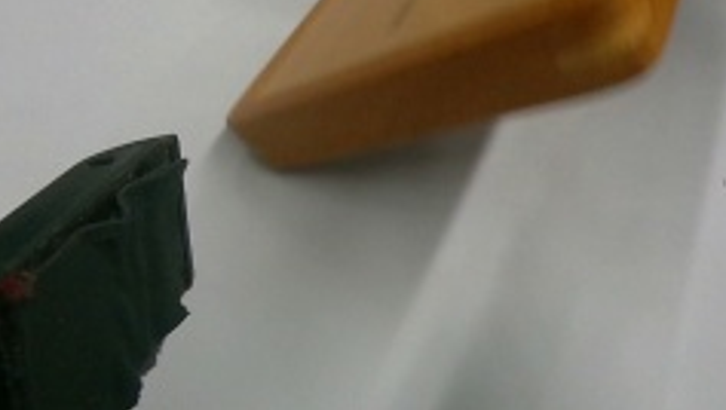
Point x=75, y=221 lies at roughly 0.073m from the camera.
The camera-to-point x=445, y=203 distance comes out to 0.195m.
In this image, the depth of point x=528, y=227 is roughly 0.191m.
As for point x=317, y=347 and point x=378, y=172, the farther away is point x=378, y=172.
